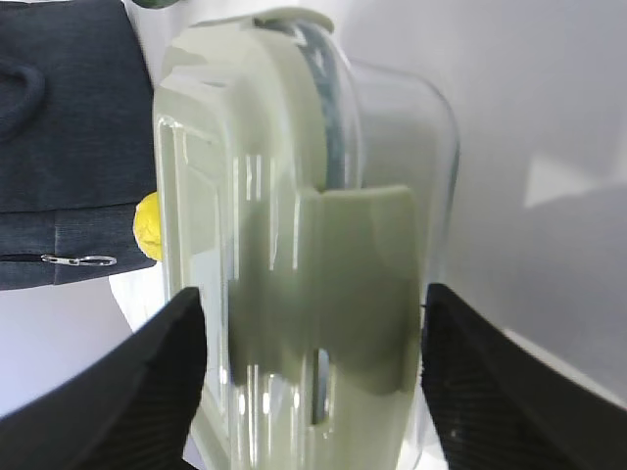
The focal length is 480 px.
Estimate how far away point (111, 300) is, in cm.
103.7
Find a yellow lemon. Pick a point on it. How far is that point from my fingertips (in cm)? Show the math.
Where the fingertips would meet: at (311, 317), depth ≈ 12.1 cm
Yellow lemon: at (147, 225), depth ≈ 29.0 cm
Ahead = object depth − fingertip depth = 29.0 − 12.1 = 16.9 cm
Right of the fingertips ≈ -10.0 cm
Down from the fingertips ≈ -2.0 cm
Straight-line distance = √(ahead² + right² + down²) = √(16.9² + (-10.0)² + (-2.0)²) = 19.7 cm
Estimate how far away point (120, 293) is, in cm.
75.0
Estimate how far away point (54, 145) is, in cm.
34.0
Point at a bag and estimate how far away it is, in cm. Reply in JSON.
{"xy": [76, 162], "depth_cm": 34.3}
